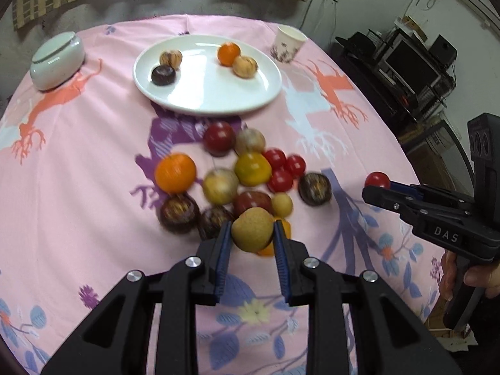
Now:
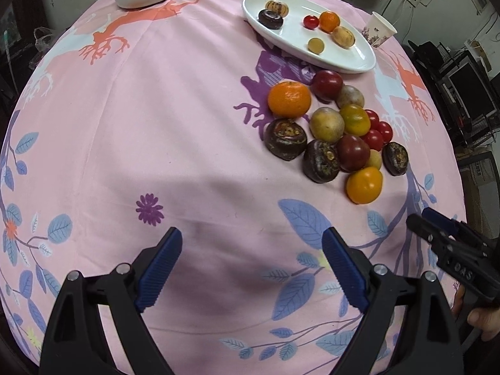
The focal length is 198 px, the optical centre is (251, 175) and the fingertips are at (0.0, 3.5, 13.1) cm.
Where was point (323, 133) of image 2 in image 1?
[214, 198]
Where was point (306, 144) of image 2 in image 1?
[195, 218]
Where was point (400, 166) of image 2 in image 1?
[320, 197]
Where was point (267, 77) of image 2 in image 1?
[158, 149]
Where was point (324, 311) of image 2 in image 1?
[260, 358]
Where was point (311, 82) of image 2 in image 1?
[203, 139]
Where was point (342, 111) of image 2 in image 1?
[239, 162]
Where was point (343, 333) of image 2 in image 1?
[291, 370]
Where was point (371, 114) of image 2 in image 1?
[274, 154]
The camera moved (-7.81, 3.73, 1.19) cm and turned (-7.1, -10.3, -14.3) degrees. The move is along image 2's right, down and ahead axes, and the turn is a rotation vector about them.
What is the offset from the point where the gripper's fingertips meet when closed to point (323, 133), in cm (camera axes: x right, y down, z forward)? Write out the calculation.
In image 1: (214, 198)
Lens distortion: too large to triangulate
Depth ≈ 19.3 cm
Right of the camera ≈ 7.6 cm
Down from the camera ≈ -4.4 cm
From the fingertips = (right, down, depth) − fingertips = (7.6, -4.4, 19.3) − (0.0, 3.5, 13.1) = (7.6, -7.9, 6.2) cm
Between the fingers? no
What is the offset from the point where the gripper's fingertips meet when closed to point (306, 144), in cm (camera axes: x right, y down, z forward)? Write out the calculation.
In image 1: (195, 218)
Lens distortion: small
Corrected for the turn = (195, 218) rotated by (7.1, 10.3, 14.3) degrees = (227, 182)
Shift in x = 227 − 306 = -79 px
Pixels from centre = 227 − 251 = -24 px
Depth = (focal length × move right − pixels from centre × move ahead) / shift = (198 × (-7.81) − (-24) × 1.19) / (-79) = (-1546.38 − (-28.56)) / (-79) = -1517.82 / (-79) = 19.2 cm
Right of the camera ≈ 5.5 cm
Down from the camera ≈ -3.1 cm
From the fingertips = (right, down, depth) − fingertips = (5.5, -3.1, 19.2) − (0.0, 3.5, 13.1) = (5.5, -6.6, 6.1) cm
Between the fingers? no
